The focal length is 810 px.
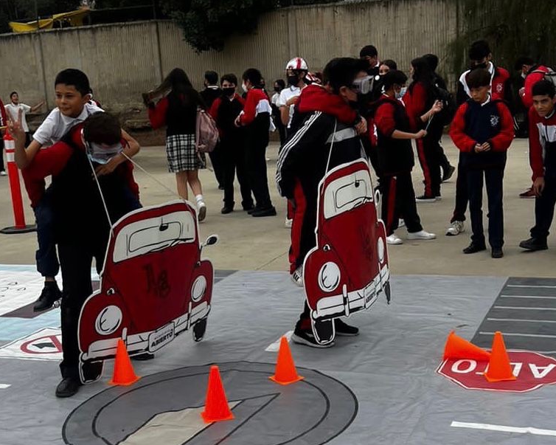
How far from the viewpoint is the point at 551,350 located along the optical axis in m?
5.18

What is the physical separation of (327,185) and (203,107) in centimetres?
515

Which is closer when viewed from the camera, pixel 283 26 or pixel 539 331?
pixel 539 331

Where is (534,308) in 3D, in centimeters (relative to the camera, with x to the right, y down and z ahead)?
(194, 65, 613)

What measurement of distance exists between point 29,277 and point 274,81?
1584 cm

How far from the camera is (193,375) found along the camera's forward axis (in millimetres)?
5100

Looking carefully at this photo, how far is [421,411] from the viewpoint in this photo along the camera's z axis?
14.3 feet

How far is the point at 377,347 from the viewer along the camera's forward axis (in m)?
5.45

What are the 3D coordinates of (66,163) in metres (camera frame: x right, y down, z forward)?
(-1.24, -0.35, 4.80)

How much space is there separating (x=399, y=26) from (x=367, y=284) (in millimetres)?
17243

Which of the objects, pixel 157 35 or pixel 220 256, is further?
pixel 157 35

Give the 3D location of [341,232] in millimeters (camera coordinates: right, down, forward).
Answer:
(419, 68, 5338)

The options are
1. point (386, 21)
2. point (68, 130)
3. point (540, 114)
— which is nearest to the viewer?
point (68, 130)

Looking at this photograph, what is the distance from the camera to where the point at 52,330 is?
20.5ft

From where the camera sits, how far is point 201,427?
4259 mm

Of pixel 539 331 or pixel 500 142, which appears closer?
pixel 539 331

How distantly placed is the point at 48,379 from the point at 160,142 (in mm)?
19899

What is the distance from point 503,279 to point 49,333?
3798 millimetres

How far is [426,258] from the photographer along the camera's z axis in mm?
7937

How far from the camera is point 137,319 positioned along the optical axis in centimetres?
505

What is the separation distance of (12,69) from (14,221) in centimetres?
1597

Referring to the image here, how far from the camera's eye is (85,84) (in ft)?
16.5

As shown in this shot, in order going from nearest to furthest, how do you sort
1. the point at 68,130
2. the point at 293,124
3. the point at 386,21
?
the point at 68,130 < the point at 293,124 < the point at 386,21
